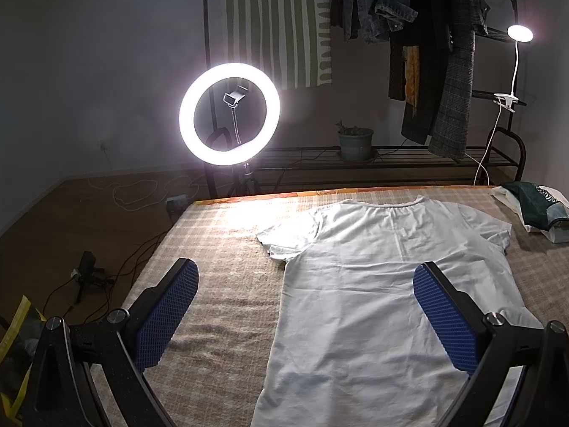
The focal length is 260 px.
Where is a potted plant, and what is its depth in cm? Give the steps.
Location: (355, 139)
Edges: (352, 160), (354, 126)
Apparent span = √((354 − 352)² + (160 − 126)²) = 34 px
Actual span ≈ 14.4 cm
Distance from the camera = focal length × actual span / apparent span = 260 × 14.4 / 34 = 110.1 cm
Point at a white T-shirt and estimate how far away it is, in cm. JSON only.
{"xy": [362, 378], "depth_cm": 25.0}
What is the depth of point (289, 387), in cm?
25.0
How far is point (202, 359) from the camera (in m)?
0.287
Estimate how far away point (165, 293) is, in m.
0.081
